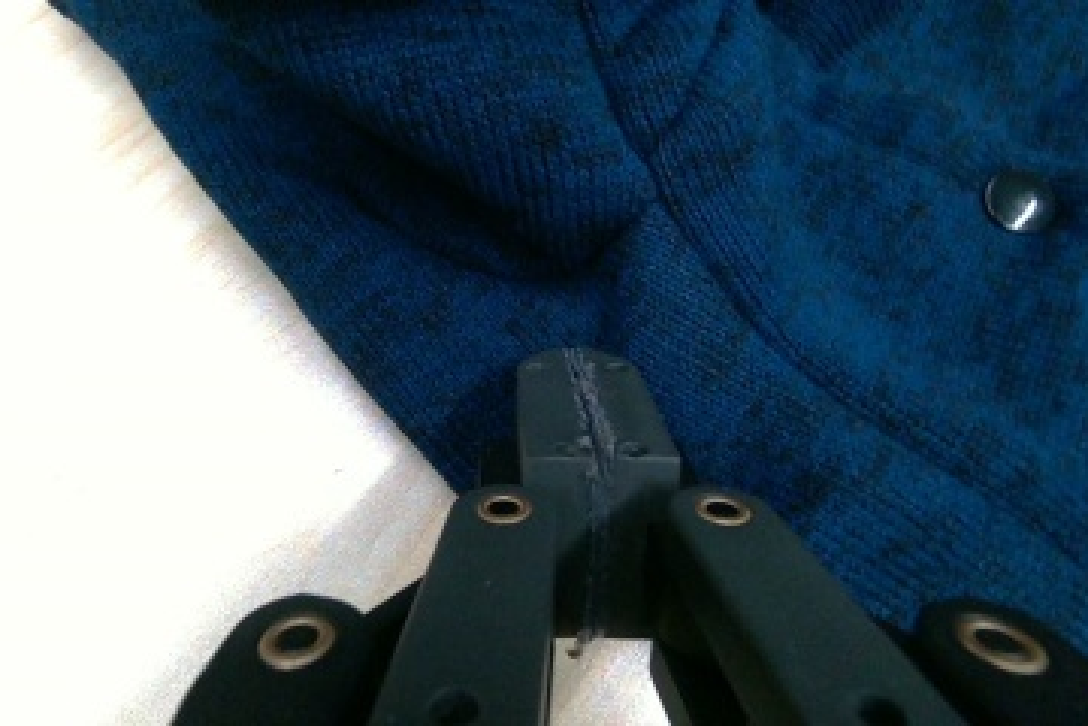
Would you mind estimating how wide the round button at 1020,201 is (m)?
0.014 m
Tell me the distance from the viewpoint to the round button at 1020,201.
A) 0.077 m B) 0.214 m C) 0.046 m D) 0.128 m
D
